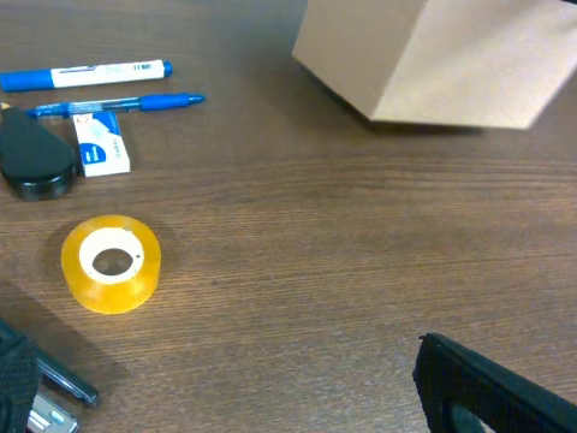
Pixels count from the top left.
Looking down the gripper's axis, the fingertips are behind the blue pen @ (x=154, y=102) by 25.7 cm.
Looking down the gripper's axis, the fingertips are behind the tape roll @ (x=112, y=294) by 9.7 cm.
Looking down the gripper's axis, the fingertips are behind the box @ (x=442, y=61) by 22.5 cm.
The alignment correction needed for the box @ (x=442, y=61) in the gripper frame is 15.0 cm to the right and 5.0 cm up.
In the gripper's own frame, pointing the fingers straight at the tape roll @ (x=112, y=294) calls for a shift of 6.3 cm to the left and 5.5 cm down.
